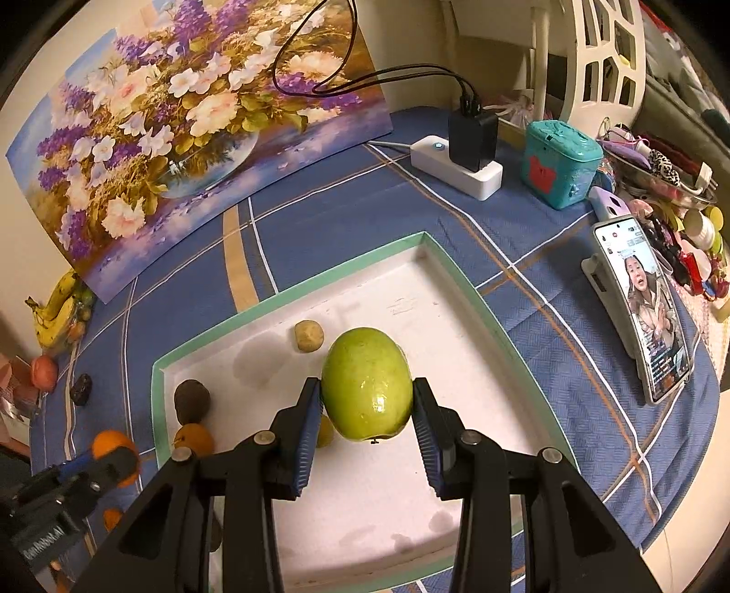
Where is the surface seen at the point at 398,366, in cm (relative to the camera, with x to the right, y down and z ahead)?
(1.4, 2.0, 10.6)

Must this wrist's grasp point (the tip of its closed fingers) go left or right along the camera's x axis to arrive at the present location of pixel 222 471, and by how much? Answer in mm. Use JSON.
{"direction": "left", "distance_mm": 41}

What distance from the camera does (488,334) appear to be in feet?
0.62

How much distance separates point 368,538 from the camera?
14.4 cm

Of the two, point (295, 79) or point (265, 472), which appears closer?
point (265, 472)

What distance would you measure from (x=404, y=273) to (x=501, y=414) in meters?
0.14

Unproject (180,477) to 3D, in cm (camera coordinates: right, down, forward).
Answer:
(-4.9, 4.4, 5.3)

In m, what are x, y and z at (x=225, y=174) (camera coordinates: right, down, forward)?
(-0.195, -0.196, 0.324)

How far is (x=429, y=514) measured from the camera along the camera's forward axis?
0.15m

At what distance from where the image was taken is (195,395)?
0.638 ft

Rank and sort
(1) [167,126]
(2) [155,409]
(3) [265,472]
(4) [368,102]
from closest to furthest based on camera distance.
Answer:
(3) [265,472], (2) [155,409], (1) [167,126], (4) [368,102]

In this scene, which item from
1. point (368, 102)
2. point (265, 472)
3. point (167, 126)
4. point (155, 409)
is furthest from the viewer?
point (368, 102)

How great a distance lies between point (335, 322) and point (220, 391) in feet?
0.40

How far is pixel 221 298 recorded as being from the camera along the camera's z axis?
0.27 m

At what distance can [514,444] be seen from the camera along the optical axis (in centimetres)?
15.6

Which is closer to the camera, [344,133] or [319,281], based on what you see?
[319,281]

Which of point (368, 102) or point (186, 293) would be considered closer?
point (186, 293)

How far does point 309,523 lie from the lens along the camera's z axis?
0.15 metres

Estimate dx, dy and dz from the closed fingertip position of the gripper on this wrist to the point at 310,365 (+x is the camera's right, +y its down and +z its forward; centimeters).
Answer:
(-4.4, 0.5, 8.7)

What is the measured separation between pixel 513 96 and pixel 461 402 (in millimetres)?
532

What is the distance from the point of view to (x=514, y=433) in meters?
0.16

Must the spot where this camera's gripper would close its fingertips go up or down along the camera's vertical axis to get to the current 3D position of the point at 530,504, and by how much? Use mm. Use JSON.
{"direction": "down", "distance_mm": 17}

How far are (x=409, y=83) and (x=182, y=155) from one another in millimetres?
416

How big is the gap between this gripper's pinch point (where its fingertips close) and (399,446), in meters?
0.07

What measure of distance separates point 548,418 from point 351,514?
14.4cm

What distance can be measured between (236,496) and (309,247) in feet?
0.83

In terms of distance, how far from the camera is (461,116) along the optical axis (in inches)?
8.33
